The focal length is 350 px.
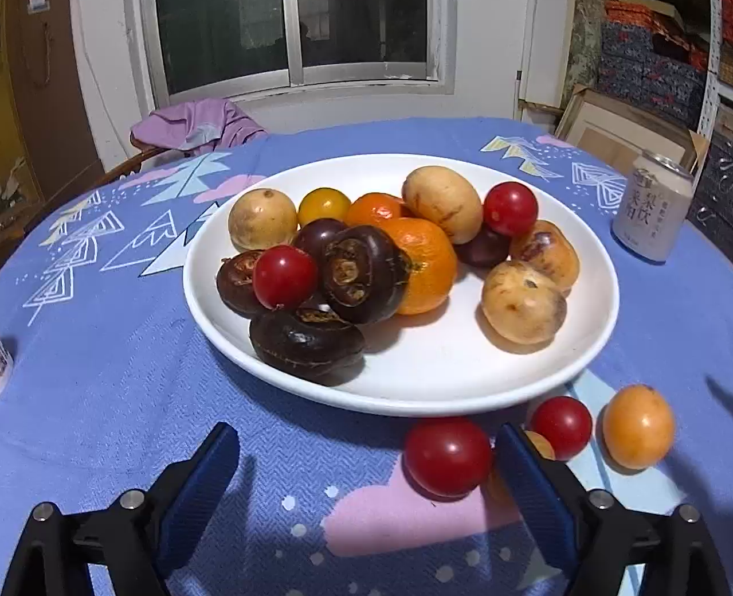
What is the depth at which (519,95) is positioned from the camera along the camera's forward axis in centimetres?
119.0

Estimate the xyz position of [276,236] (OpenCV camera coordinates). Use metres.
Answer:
(-0.056, -0.039, 0.212)

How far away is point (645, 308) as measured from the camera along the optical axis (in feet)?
0.645

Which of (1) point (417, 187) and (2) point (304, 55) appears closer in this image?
(1) point (417, 187)

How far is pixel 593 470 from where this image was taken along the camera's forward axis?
4.65 inches

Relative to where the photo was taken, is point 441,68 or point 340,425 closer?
point 340,425

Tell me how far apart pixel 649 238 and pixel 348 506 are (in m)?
0.306

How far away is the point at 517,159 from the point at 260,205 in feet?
1.071

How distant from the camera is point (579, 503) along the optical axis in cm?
6.3

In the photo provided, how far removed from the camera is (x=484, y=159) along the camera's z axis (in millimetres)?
386

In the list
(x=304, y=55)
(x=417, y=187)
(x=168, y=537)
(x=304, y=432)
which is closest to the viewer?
(x=168, y=537)

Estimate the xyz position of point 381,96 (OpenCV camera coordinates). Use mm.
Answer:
(57, -752, 1161)

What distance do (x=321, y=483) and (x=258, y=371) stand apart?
0.051m

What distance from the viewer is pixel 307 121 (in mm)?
1174

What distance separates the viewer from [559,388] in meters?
0.152

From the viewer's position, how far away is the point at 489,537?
10.4cm

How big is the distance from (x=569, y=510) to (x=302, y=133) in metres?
0.504

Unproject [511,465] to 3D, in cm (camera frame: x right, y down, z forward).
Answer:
(4.6, 5.1, 9.5)

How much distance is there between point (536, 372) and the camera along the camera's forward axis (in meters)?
0.137

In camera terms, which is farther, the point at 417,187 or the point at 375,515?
the point at 417,187

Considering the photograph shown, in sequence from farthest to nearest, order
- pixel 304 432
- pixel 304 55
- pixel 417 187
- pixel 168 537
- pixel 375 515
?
pixel 304 55 > pixel 417 187 > pixel 304 432 > pixel 375 515 > pixel 168 537

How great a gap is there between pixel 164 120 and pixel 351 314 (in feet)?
3.439

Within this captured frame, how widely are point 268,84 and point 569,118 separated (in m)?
1.203
